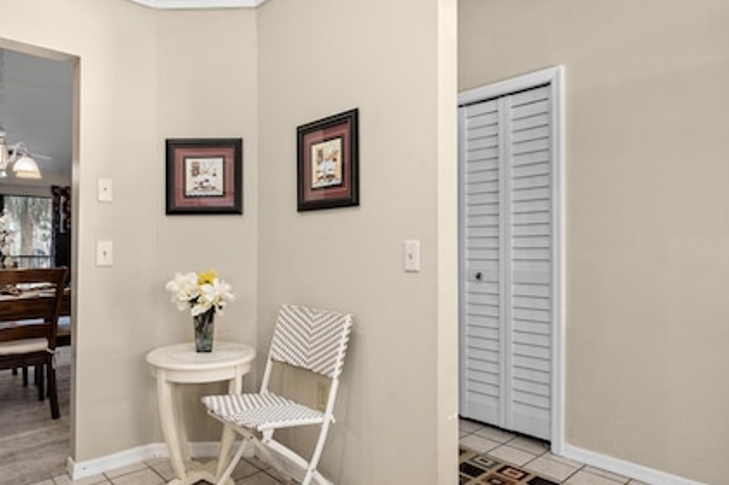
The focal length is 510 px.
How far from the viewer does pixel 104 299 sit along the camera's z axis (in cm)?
249

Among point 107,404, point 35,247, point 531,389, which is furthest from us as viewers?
point 35,247

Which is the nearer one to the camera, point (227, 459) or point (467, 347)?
point (227, 459)

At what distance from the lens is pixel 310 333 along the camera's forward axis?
7.45 feet

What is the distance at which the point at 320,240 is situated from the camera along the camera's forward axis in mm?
2386

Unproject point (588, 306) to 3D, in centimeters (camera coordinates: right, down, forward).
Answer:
(115, 34, 276)

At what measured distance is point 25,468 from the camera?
2.47m

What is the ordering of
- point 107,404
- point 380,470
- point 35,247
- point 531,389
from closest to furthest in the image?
point 380,470 → point 107,404 → point 531,389 → point 35,247

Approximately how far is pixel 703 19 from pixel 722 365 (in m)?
1.52

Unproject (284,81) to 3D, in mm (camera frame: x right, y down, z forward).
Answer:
(-418, -816, 2594)

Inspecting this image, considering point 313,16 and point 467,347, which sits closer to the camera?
point 313,16

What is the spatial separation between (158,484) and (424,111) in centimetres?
211

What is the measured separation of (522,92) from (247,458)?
8.42 feet

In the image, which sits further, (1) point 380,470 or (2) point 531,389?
(2) point 531,389

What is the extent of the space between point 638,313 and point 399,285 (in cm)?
132

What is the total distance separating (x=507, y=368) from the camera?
3106mm

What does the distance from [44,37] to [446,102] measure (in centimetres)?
192

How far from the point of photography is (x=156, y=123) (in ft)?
8.86

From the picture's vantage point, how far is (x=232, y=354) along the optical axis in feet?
7.68

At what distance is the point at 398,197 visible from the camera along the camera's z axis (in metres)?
2.05

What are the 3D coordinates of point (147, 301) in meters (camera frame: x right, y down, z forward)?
(-1.17, 0.32, 2.63)

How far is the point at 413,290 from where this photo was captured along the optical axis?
1.99 metres

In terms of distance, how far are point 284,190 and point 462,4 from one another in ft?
5.61
